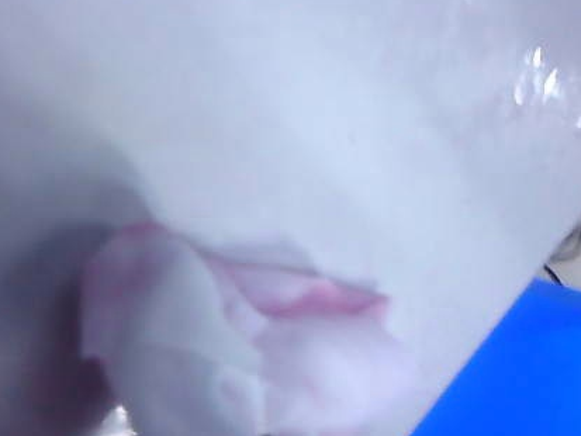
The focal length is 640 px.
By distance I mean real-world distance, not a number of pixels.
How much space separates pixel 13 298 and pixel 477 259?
0.114m

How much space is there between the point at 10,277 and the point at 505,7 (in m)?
0.125

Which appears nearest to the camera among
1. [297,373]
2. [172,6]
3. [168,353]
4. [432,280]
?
[168,353]

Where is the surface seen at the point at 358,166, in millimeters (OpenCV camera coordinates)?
(15, -12, 144)

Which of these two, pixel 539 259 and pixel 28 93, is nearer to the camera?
pixel 28 93

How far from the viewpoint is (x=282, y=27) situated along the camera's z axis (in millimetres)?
126

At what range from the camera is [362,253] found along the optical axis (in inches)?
5.93

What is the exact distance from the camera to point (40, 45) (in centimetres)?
10.5

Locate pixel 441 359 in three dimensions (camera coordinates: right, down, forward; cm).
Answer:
(4.0, 3.7, 17.4)

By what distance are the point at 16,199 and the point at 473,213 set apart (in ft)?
0.359

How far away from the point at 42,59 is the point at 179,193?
3.5 cm

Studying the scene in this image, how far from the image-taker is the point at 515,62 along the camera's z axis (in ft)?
0.524

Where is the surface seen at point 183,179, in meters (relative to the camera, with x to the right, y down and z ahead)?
(-0.021, -0.008, 0.124)

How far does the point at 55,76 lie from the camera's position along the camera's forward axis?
107 millimetres

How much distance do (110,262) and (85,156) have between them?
0.021 meters

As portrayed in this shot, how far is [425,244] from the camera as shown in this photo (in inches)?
6.30

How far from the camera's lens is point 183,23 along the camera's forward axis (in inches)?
4.57

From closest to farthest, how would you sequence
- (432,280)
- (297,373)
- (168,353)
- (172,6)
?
(168,353), (172,6), (297,373), (432,280)

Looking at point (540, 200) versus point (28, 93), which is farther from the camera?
point (540, 200)

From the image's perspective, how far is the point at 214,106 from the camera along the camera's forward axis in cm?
12.3

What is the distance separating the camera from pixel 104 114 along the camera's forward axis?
11.3cm

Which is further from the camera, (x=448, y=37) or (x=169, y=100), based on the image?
(x=448, y=37)
